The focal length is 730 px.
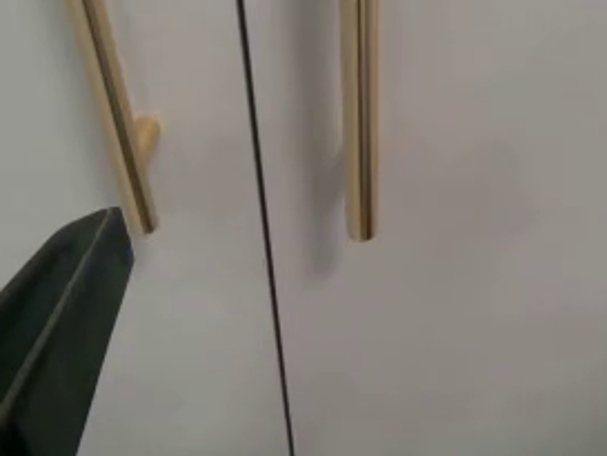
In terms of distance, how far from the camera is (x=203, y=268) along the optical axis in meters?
0.288

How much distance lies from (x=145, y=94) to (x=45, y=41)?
3.3cm

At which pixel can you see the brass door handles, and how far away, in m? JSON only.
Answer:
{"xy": [359, 52], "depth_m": 0.197}

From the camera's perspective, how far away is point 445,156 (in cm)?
24.4

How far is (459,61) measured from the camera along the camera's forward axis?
8.68 inches

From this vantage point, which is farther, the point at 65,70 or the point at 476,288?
the point at 476,288

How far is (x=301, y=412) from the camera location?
34.9 cm

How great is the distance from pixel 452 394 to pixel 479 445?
4.7cm

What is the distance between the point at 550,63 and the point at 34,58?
0.517 ft

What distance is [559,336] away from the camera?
0.985ft

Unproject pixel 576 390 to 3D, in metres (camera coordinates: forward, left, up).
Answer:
(0.324, -0.126, -0.074)

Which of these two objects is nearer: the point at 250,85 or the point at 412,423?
the point at 250,85

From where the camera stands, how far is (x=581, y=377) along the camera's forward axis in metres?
0.317

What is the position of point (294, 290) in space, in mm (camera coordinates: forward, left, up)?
(292, 3, -25)

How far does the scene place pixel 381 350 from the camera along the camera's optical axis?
31.3cm

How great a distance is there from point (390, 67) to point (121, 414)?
226mm

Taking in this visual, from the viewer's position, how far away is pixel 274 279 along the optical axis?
28.9 centimetres
